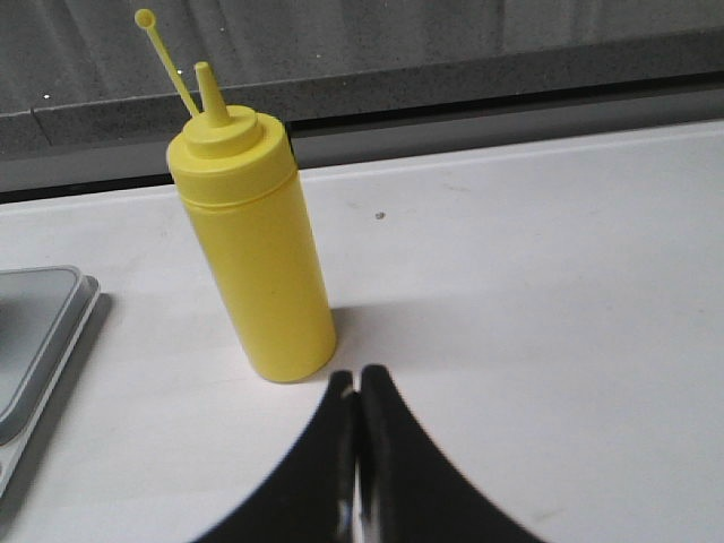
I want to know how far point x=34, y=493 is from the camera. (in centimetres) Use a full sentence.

In this image, the depth of point x=34, y=493 is roughly 32.7 cm.

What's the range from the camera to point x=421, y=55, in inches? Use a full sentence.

Point x=421, y=55 sits 19.9 in from the camera.

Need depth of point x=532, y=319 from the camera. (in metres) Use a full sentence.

In this image, the depth of point x=532, y=319 is roughly 0.380 m.

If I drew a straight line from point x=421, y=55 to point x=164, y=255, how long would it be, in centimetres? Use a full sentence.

The distance separating point x=421, y=55 and point x=164, y=255 is roughly 28.9 cm.

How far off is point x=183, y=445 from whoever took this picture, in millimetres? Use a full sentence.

The distance from the camera to point x=183, y=445 is 340 mm.

